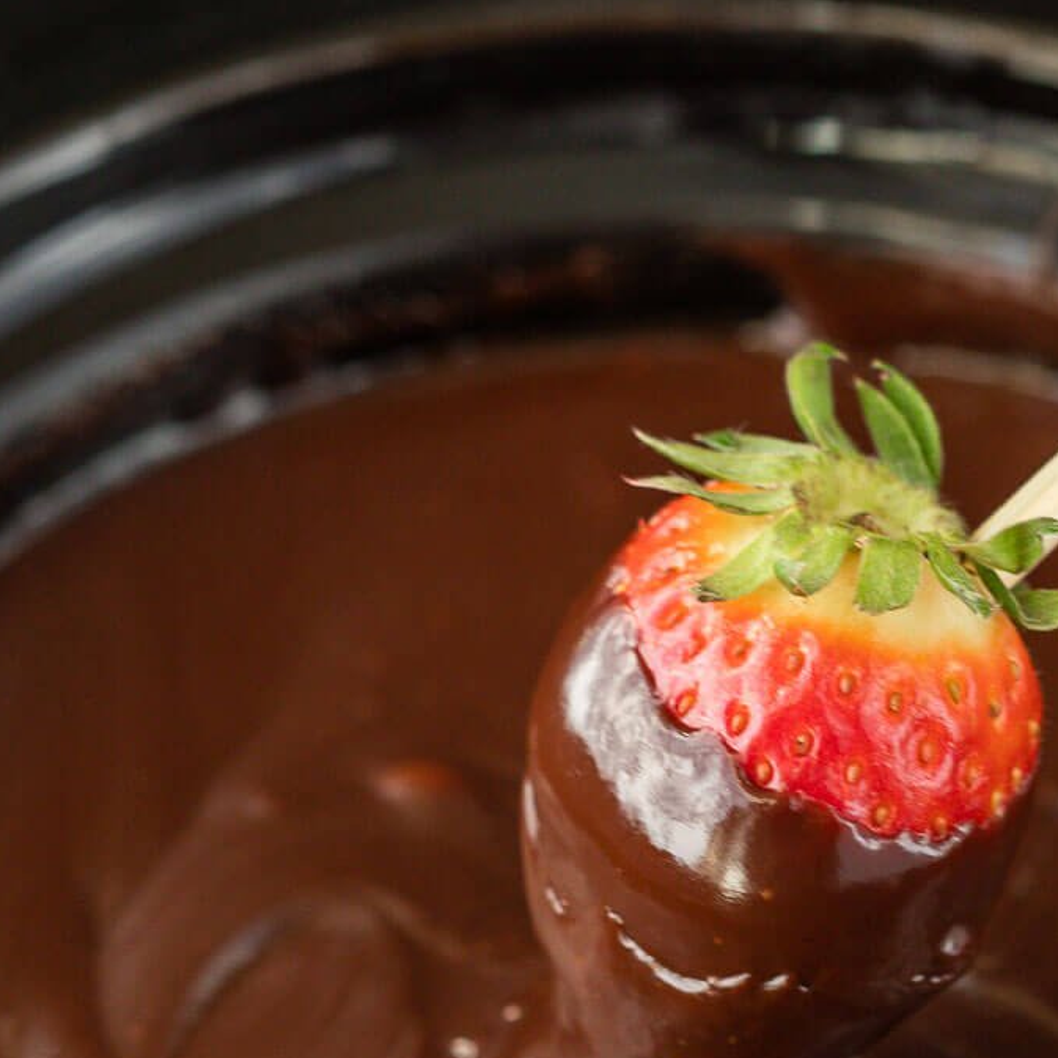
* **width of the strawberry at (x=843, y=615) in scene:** 1.2 inches.
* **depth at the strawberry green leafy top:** 10.2 inches.
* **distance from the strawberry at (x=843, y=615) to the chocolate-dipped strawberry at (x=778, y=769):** 0.4 inches.
